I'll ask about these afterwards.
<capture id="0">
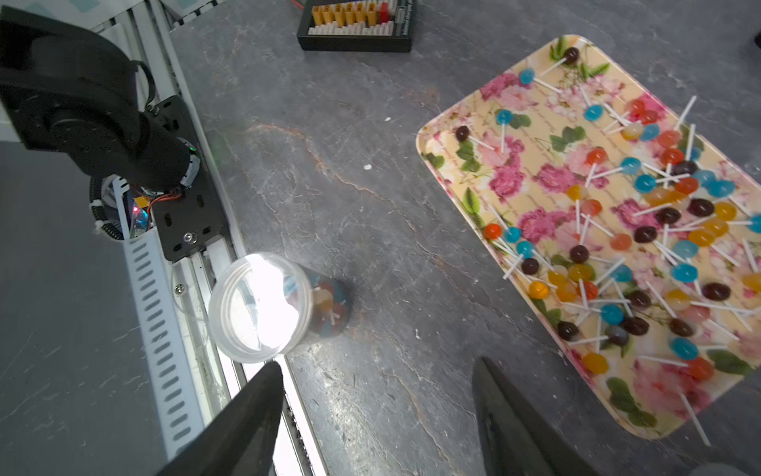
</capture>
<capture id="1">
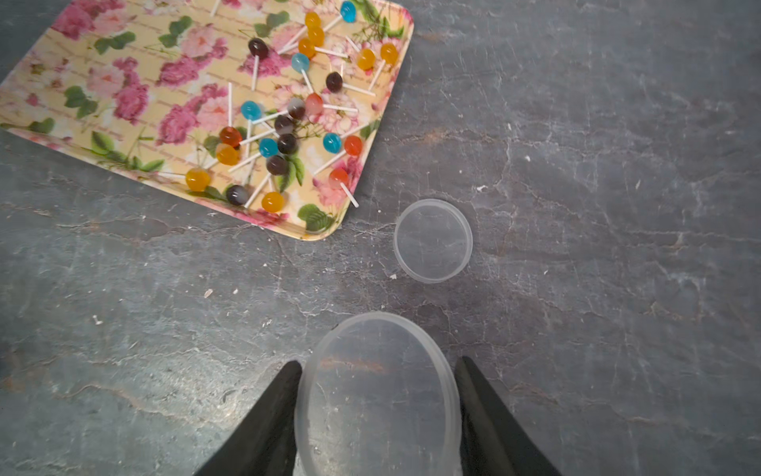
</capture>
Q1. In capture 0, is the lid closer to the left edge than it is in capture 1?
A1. yes

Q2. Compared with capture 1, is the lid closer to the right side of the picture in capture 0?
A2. no

